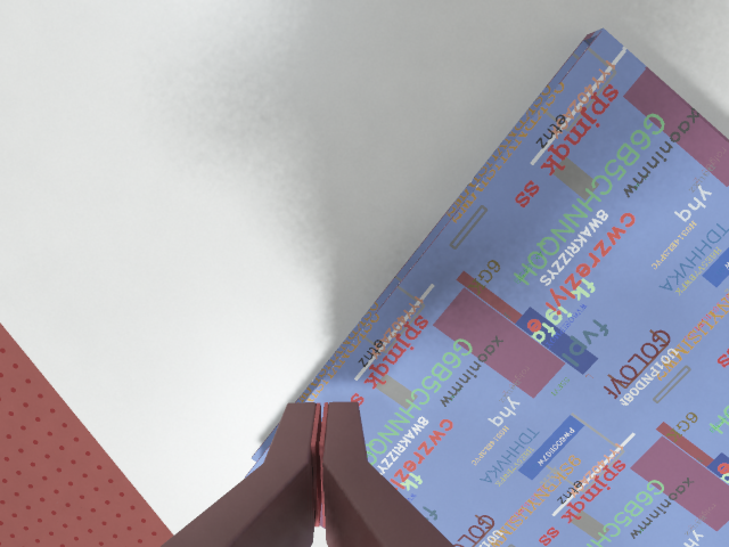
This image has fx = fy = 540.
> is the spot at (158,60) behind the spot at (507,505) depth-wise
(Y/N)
N
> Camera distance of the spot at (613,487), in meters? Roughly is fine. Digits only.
0.16
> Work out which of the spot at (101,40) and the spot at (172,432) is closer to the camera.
spot at (101,40)
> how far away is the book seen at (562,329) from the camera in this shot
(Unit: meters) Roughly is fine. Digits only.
0.15
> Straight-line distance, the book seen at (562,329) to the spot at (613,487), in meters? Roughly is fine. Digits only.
0.05
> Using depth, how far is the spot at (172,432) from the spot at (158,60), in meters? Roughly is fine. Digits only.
0.11
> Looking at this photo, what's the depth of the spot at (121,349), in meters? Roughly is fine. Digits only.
0.16
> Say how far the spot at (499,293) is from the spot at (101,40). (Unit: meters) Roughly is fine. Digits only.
0.12
